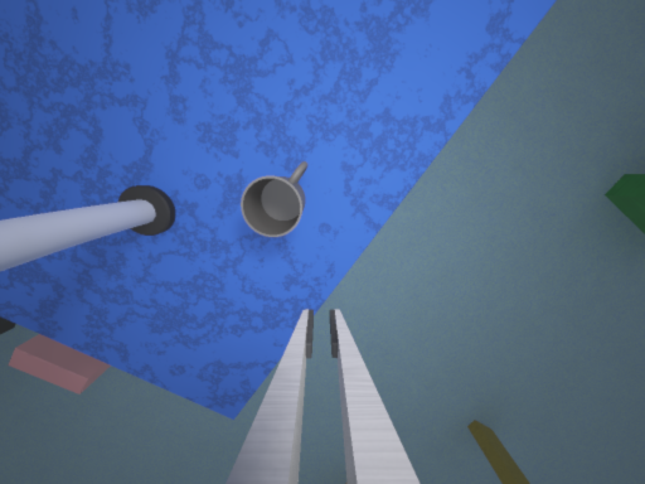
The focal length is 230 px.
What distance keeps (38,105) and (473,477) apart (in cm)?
291.6

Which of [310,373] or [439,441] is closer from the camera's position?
[310,373]

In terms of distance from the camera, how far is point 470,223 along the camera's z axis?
116.8 centimetres

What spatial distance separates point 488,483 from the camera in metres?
1.746

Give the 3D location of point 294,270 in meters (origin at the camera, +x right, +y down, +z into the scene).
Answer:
(-0.058, 0.058, 0.460)

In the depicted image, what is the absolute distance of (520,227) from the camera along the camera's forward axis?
3.879ft

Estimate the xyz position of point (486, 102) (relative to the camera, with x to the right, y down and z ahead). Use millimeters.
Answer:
(741, -627, 1015)

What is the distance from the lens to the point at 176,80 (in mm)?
363

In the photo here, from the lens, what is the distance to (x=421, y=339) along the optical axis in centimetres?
135.7

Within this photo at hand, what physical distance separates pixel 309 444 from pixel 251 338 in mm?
1602

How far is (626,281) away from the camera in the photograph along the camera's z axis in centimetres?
129.3

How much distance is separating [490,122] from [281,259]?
119.1 cm

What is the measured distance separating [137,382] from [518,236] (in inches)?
92.50

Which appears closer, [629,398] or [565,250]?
[565,250]

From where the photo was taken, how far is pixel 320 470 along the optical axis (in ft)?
5.398

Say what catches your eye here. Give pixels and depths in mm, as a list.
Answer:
- mug (275, 203): 418 mm

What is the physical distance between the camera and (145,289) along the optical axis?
46.0cm

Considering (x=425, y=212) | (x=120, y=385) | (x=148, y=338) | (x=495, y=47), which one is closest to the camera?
(x=495, y=47)
